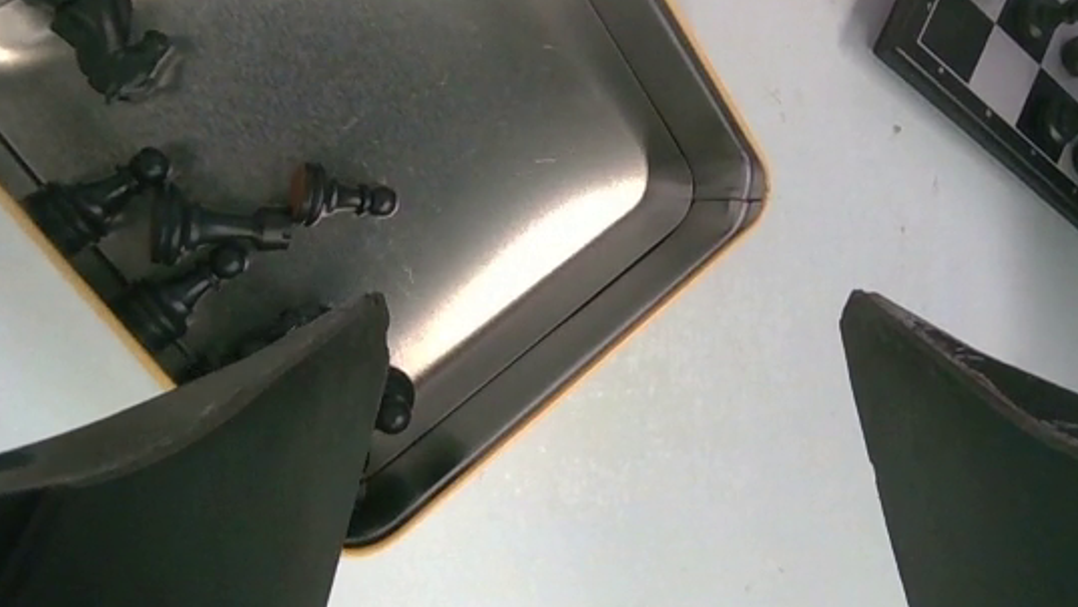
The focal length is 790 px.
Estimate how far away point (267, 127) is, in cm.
25.1
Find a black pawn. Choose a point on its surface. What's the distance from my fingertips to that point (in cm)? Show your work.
Where the fingertips would meet: at (613, 294), depth: about 14.9 cm
Black pawn: at (320, 195), depth: about 23.9 cm
Ahead = object depth - fingertip depth = 23.9 - 14.9 = 9.0 cm
Right of the fingertips: about -9.1 cm
Down from the fingertips: about -1.9 cm
Straight-line distance = sqrt(ahead^2 + right^2 + down^2) = sqrt(9.0^2 + (-9.1)^2 + (-1.9)^2) = 12.9 cm
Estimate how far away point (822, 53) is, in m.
0.349
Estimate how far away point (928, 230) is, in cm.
37.6
